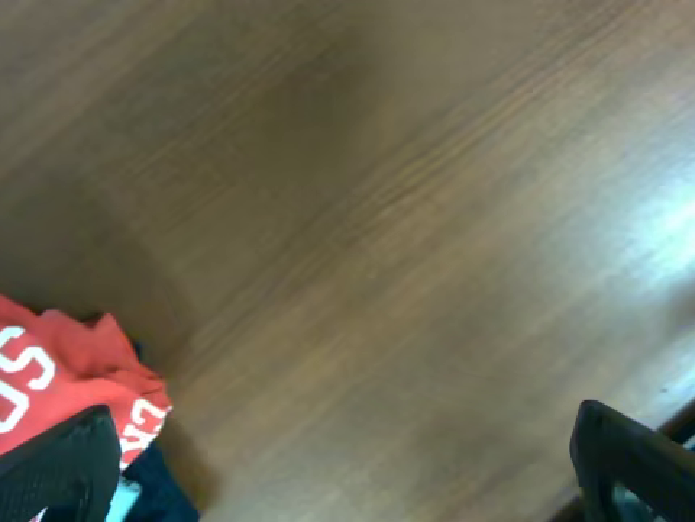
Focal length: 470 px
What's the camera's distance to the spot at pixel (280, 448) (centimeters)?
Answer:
44.1 cm
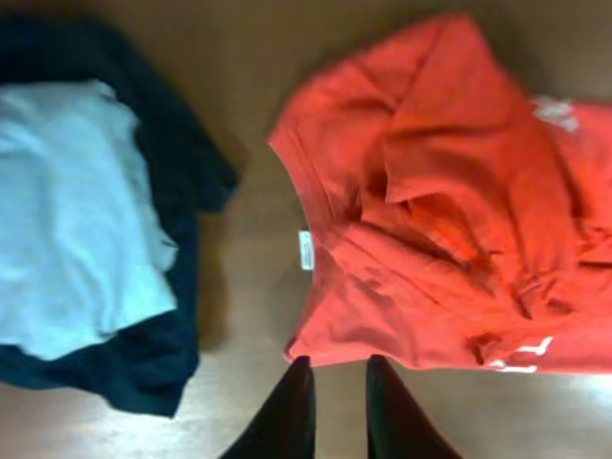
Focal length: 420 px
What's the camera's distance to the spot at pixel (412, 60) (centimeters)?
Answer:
29.3 cm
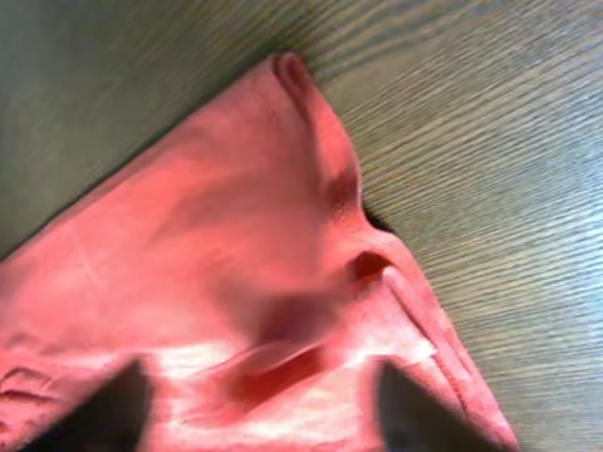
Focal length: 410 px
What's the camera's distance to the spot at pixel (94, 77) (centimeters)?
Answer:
19.0 cm
